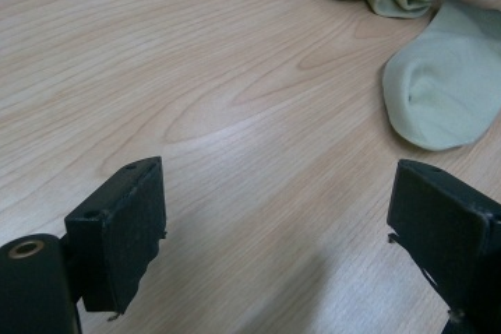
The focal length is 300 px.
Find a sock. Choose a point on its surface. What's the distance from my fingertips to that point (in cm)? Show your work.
Where the fingertips would meet: pixel (275, 186), depth ≈ 11.4 cm
Sock: pixel (455, 73), depth ≈ 19.1 cm
Forward = object depth - fingertip depth = 19.1 - 11.4 = 7.7 cm
Right of the fingertips ≈ 12.1 cm
Down from the fingertips ≈ -6.7 cm
Straight-line distance = √(forward² + right² + down²) = √(7.7² + 12.1² + (-6.7)²) = 15.8 cm
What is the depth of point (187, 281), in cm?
10.2
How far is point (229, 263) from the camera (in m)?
0.108
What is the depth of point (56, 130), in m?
0.121
